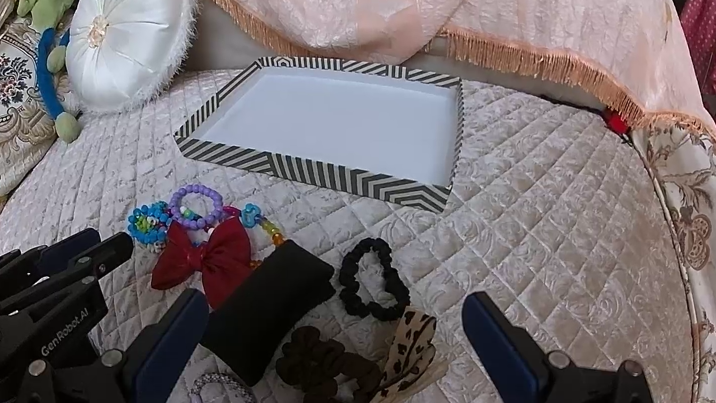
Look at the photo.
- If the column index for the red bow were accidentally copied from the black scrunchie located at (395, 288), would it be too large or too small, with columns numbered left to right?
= too large
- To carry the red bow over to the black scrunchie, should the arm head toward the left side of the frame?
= no
